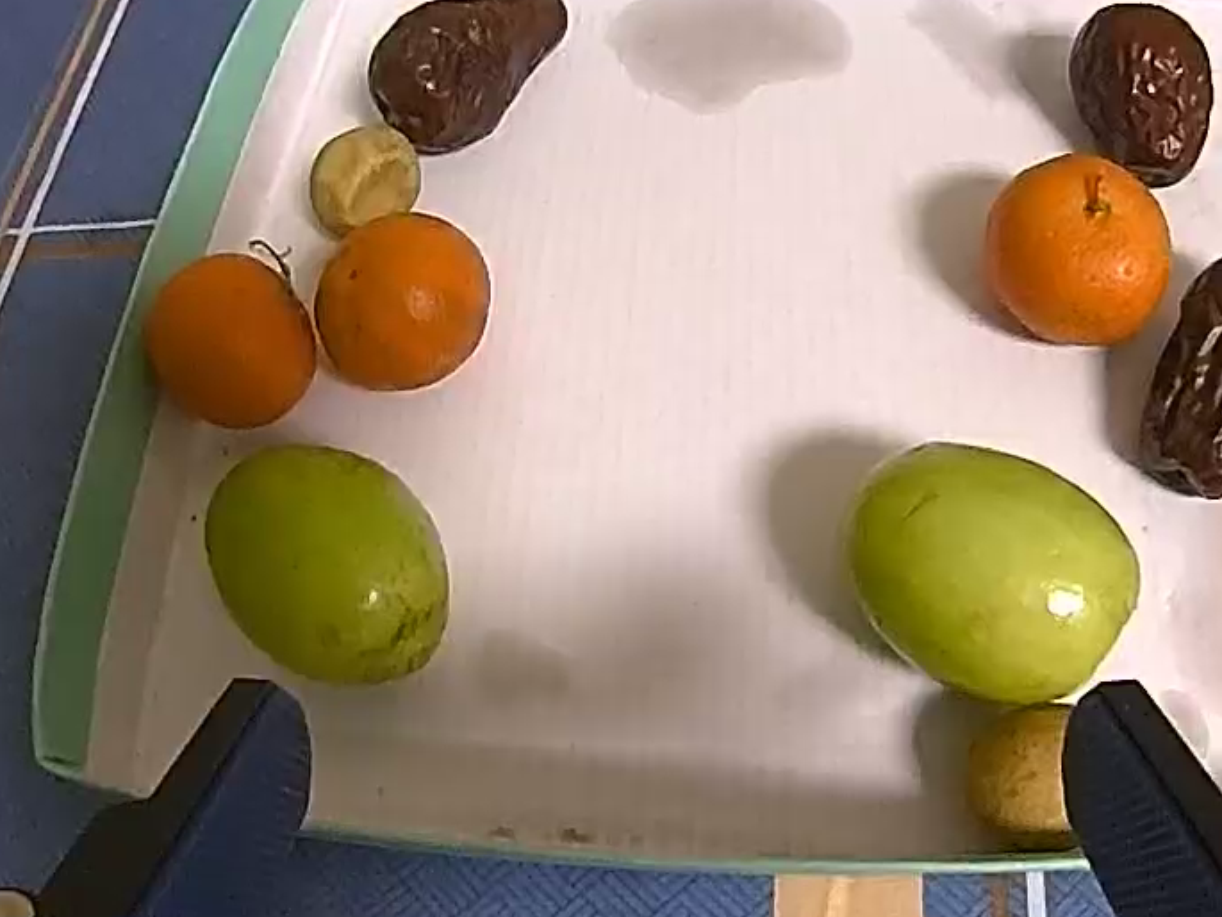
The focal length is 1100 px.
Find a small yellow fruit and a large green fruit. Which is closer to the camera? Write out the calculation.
Small yellow fruit: pixel (361, 175), depth ≈ 22.8 cm
Large green fruit: pixel (985, 562), depth ≈ 16.4 cm
Compare the depths: 16.4 < 22.8
Closer to the camera: large green fruit
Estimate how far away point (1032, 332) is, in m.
0.223
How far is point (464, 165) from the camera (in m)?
0.253
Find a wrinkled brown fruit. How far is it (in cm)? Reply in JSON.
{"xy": [450, 63], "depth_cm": 23.3}
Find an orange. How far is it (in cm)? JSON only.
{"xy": [1074, 241], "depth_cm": 19.8}
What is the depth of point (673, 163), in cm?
25.0
